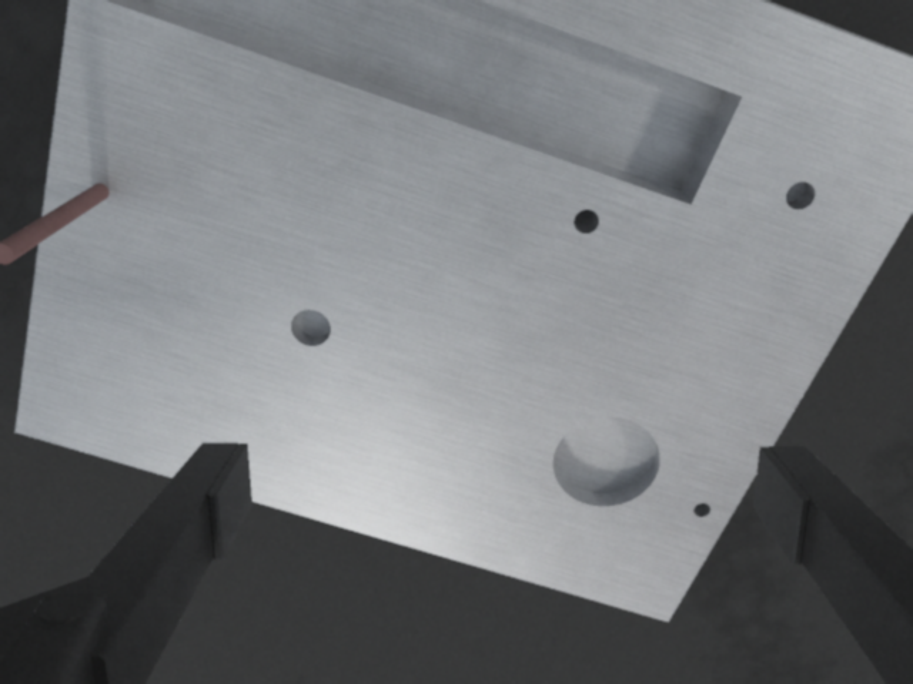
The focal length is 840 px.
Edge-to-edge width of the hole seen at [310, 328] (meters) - 0.010 meters
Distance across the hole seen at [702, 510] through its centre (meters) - 0.005 meters
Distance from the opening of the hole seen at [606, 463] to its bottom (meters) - 0.006 meters
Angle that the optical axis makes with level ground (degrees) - 65 degrees
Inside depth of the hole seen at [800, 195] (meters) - 0.007 meters
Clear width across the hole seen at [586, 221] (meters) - 0.006 meters
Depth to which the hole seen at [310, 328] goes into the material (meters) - 0.006 meters
